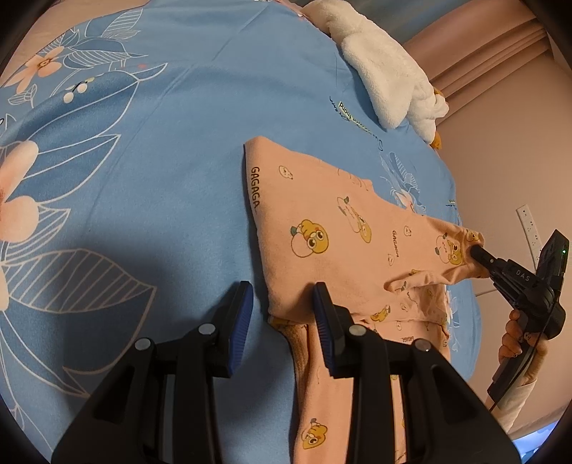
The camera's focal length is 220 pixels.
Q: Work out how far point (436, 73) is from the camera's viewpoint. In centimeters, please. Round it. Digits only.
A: 87
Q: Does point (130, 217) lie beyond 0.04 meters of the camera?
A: yes
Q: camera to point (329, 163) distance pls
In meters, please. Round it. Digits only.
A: 0.23
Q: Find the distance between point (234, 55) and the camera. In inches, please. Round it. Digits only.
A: 9
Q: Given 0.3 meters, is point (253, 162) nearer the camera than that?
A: yes
